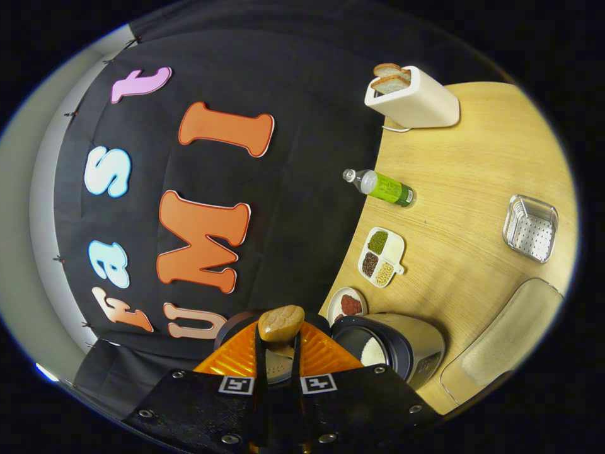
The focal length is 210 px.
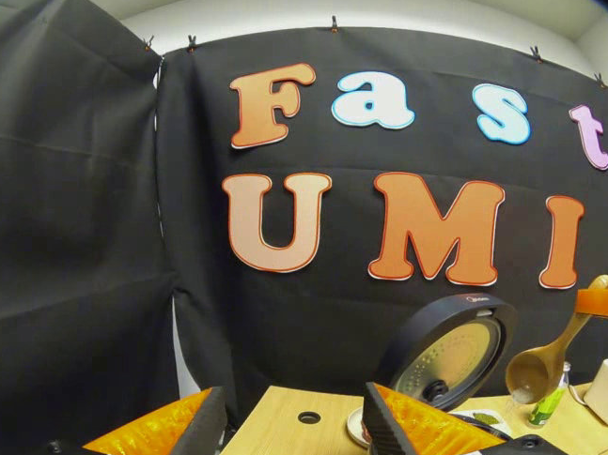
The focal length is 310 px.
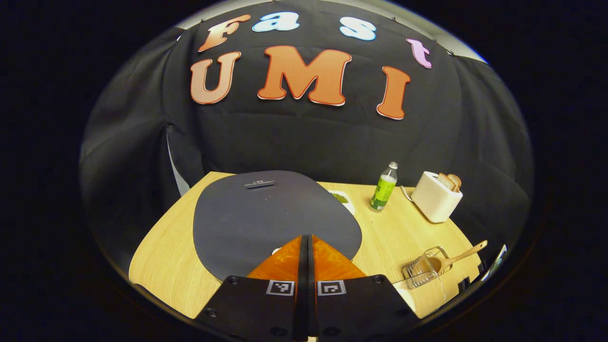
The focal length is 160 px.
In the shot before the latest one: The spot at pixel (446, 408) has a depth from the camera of 14.2 inches.
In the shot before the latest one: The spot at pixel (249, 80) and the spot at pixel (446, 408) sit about 43.1 inches from each other.
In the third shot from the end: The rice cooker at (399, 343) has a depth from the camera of 8.7 inches.
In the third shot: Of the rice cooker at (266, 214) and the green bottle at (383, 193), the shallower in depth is the rice cooker.
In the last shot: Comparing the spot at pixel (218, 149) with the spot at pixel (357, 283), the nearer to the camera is the spot at pixel (357, 283).
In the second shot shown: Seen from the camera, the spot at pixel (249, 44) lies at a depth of 34.9 inches.
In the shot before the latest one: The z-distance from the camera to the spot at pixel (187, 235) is 35.9 inches.
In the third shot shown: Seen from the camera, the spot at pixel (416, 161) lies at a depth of 26.3 inches.
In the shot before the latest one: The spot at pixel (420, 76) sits 30.2 inches from the camera.
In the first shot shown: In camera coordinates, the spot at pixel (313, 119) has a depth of 22.5 inches.
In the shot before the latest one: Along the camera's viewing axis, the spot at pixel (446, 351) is 13.2 inches out.
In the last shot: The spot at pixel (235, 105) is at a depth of 22.0 inches.
